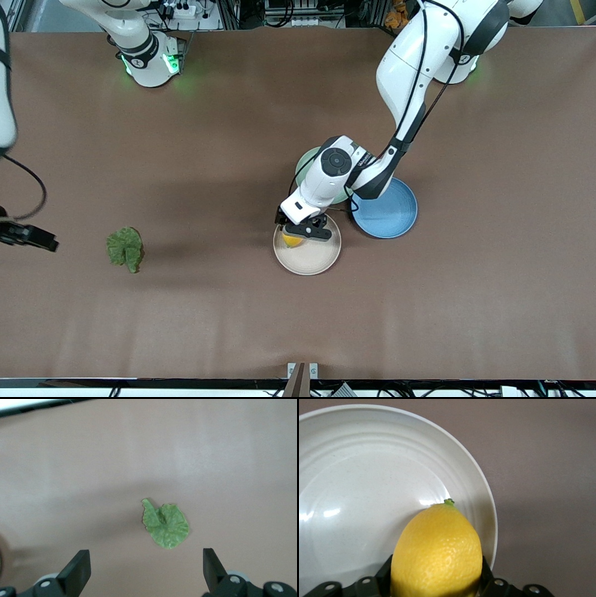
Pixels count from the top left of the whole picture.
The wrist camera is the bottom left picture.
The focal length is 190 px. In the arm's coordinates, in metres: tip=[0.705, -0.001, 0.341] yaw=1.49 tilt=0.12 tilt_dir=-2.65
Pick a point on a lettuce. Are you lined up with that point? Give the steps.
Lettuce: pixel (166, 526)
Where the gripper would land: (162, 501)
Gap right in the image ~ 0.008 m
Gap up in the image ~ -0.064 m
Image right, in the arm's axes = (cos(yaw), sin(yaw)) = (cos(1.49), sin(1.49)) = (0.081, 0.997)
Image up, in the arm's axes = (-sin(yaw), cos(yaw)) = (-0.997, 0.081)
Move = gap right * image right + gap up * image up = 0.008 * (0.081, 0.997) + (-0.064) * (-0.997, 0.081) = (0.064, 0.003) m
Goal = tip + move = (0.705, -0.001) + (0.064, 0.003) = (0.769, 0.002) m
Distance to move = sqrt(0.064**2 + 0.003**2) = 0.064 m
Lined up (within 0.02 m)? 0.064 >= 0.02, so no
